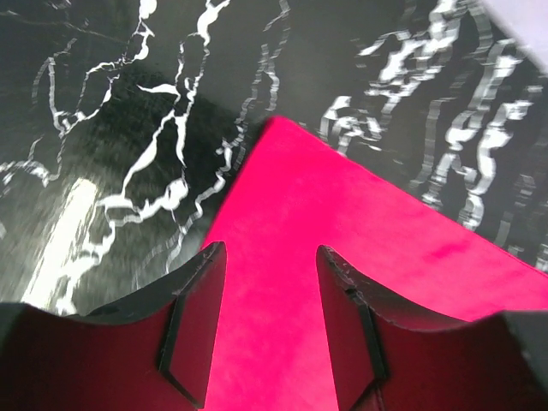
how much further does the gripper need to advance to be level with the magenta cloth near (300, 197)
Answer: 82 millimeters
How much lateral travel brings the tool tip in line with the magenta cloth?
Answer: Right by 19 millimeters
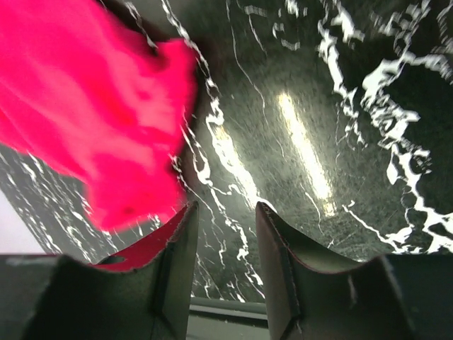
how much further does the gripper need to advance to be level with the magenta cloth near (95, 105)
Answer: 137 millimeters
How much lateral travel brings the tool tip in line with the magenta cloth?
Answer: Left by 126 millimeters
